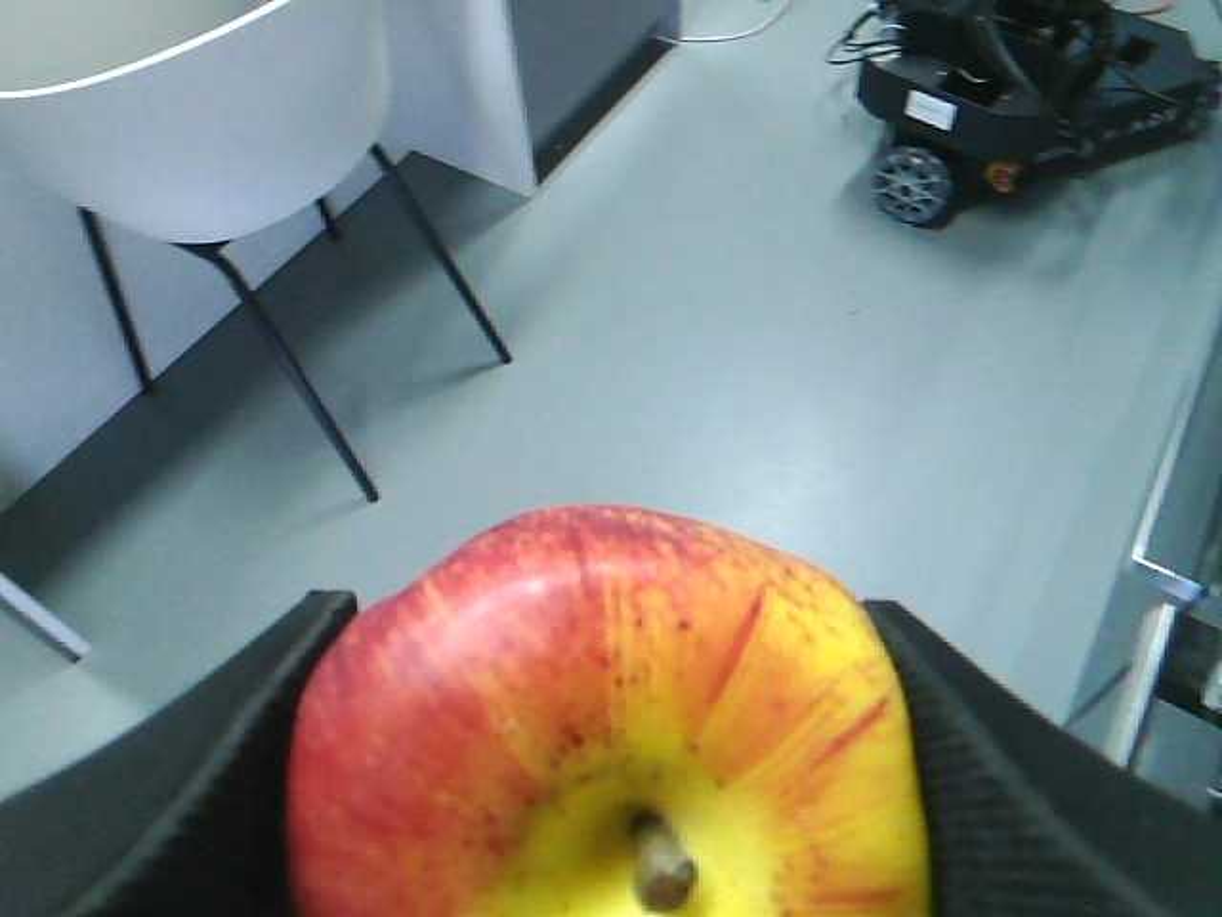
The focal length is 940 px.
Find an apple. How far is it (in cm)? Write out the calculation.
Pixel: (611, 726)
Endpoints: (298, 711), (905, 711)
Span in pixels = 905 - 298 = 607 px
Actual span ≈ 6.4 cm
Depth = focal length · actual span / span in pixels = 940 · 6.4 / 607 = 9.9 cm
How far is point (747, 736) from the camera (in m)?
0.10
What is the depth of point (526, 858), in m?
0.10
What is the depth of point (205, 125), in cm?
102.8
